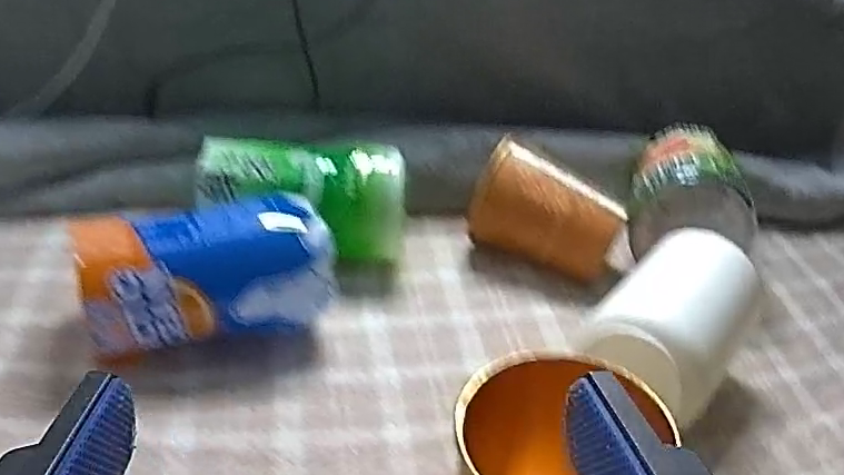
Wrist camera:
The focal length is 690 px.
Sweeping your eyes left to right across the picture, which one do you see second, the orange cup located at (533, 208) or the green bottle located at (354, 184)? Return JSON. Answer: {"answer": "the orange cup"}
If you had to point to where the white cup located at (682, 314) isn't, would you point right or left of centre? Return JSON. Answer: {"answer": "left"}
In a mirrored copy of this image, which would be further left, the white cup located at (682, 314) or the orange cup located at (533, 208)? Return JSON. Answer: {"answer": "the white cup"}
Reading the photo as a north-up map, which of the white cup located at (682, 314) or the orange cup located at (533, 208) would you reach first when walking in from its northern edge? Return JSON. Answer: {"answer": "the orange cup"}
